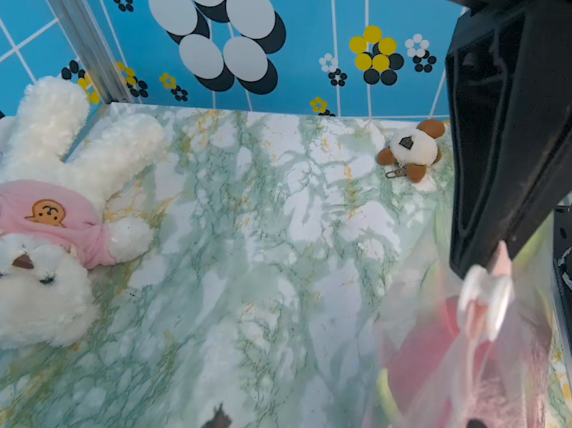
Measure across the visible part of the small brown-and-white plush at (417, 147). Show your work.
Physical size: about 7.1 cm
Opposite edges: (396, 131), (436, 162)
Size in pixels = sqrt((436 - 396)^2 + (162 - 131)^2) = 51 px
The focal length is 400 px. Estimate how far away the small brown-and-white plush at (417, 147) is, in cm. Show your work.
Distance from the camera = focal length * physical size / size in pixels = 400 * 7.1 / 51 = 55.7 cm
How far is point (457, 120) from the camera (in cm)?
15.3
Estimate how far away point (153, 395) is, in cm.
41.0
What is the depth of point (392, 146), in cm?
59.5
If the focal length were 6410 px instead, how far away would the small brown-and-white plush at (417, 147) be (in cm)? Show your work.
Distance from the camera = focal length * physical size / size in pixels = 6410 * 7.1 / 51 = 892.4 cm
